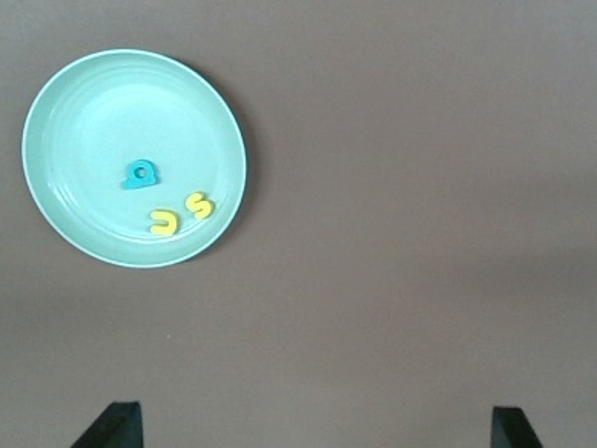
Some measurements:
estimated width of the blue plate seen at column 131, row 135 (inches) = 8
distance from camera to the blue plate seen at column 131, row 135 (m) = 0.54
